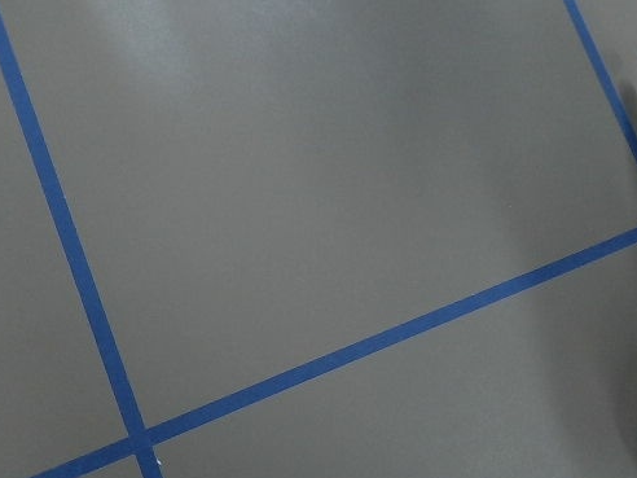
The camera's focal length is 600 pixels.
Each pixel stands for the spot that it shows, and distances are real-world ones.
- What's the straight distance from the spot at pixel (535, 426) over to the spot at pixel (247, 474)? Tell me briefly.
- About 19.2 centimeters apart.
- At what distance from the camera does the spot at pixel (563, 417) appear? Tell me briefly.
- Looks like 40.6 centimeters.
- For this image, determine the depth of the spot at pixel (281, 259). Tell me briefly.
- 37.9 centimeters.
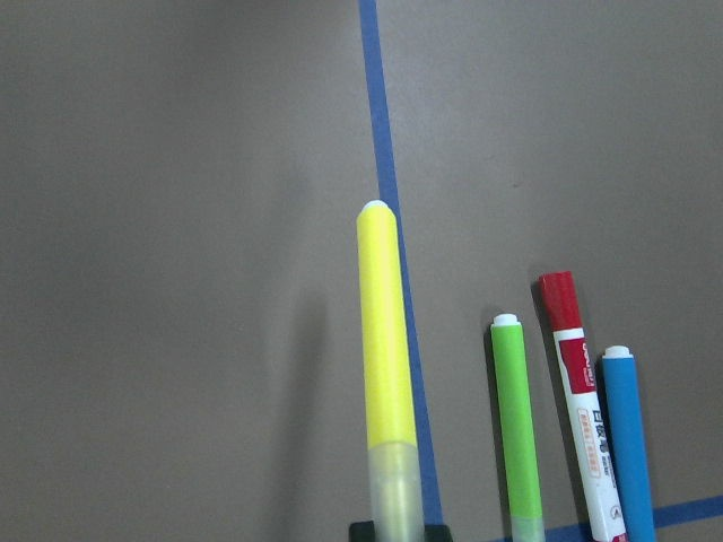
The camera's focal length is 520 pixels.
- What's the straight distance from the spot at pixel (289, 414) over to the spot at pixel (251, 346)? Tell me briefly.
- About 3.5 centimeters apart.
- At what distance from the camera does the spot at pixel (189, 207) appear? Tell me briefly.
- Looks like 24.3 centimeters.
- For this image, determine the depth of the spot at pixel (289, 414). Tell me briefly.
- 23.5 centimeters.
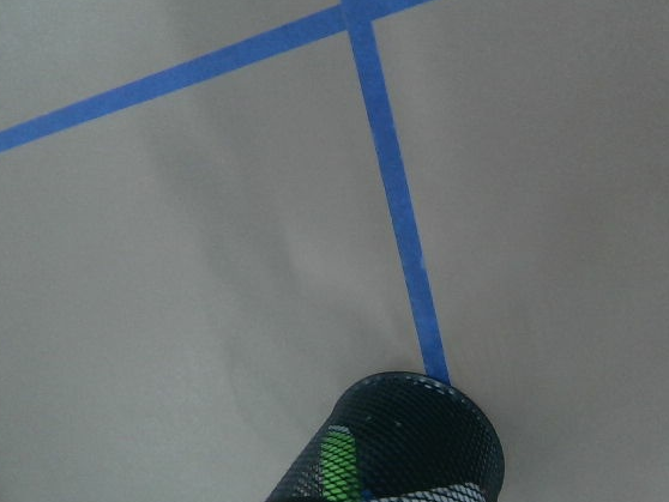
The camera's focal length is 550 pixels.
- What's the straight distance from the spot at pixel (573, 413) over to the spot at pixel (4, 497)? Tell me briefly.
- About 37.4 centimeters apart.
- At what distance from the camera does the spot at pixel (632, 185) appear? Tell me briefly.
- Looks like 19.4 centimeters.
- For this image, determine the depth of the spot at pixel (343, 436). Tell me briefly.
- 20.9 centimeters.
